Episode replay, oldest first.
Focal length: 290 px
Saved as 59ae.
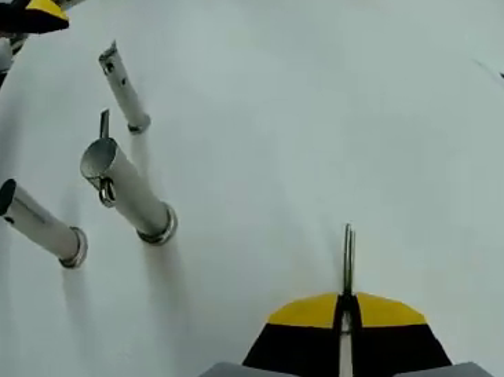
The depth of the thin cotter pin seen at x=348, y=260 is 139 millimeters.
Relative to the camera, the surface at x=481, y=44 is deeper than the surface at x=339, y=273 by 90 millimeters.
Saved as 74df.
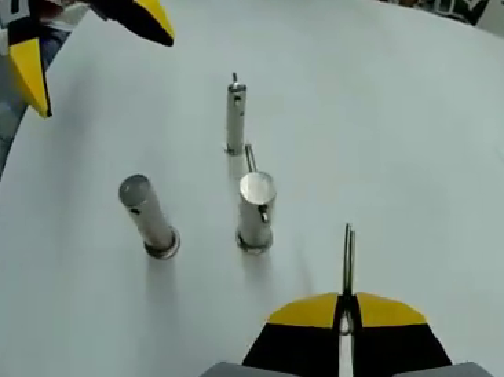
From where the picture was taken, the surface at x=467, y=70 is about 379 millimeters away.
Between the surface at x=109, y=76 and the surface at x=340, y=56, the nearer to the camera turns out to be the surface at x=109, y=76.
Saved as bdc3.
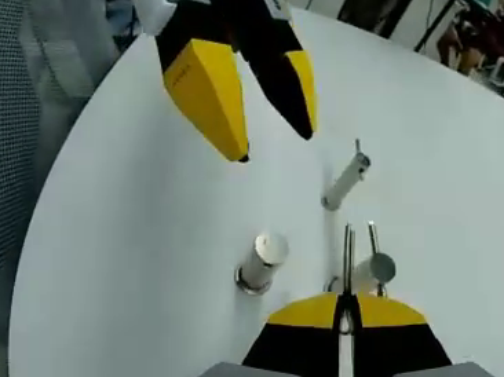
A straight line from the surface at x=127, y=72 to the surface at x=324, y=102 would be 233 millimeters long.
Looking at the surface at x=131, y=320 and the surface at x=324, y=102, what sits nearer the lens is the surface at x=131, y=320.
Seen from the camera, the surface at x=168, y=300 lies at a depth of 183 millimeters.
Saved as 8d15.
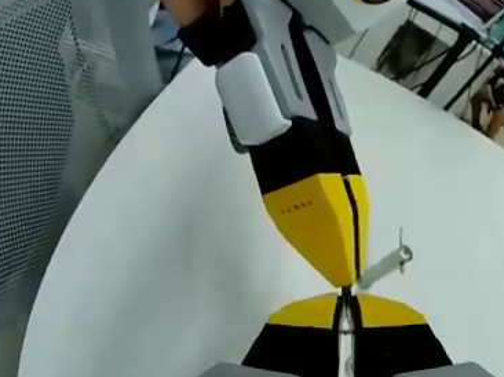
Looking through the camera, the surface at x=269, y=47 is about 93 millimeters away.
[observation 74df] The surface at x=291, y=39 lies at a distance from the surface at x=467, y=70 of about 324 millimeters.
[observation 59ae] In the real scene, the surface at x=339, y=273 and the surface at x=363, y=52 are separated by 190 millimeters, point to point.
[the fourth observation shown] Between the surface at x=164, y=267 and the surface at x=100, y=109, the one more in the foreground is the surface at x=164, y=267.
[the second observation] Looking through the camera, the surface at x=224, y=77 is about 298 millimeters away.
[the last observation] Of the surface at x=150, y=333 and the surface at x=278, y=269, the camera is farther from the surface at x=278, y=269.
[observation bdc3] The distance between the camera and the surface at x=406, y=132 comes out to 329 millimeters.
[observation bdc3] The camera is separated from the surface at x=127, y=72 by 288 millimeters.
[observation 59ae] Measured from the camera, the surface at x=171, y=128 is 197 millimeters away.
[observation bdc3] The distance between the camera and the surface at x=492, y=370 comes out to 168 millimeters.
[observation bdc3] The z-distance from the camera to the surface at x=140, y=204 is 216 millimeters.
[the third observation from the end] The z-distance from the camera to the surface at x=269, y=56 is 325 millimeters.
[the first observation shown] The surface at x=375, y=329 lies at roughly 76 millimeters from the camera.
